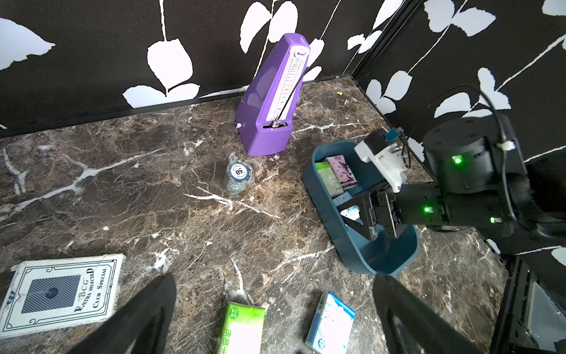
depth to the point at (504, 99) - 20.1 in
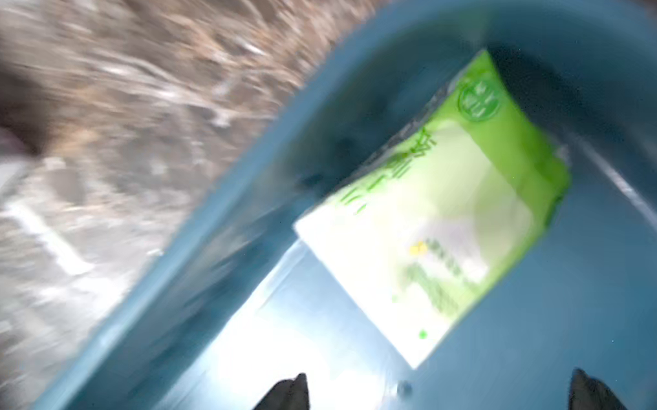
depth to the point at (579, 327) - 5.8 in
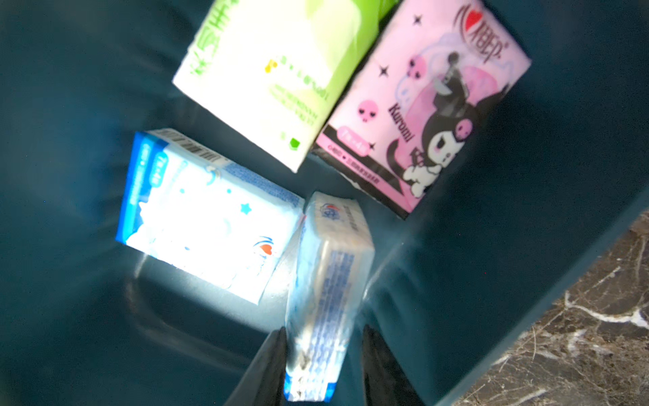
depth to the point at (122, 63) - 2.9 in
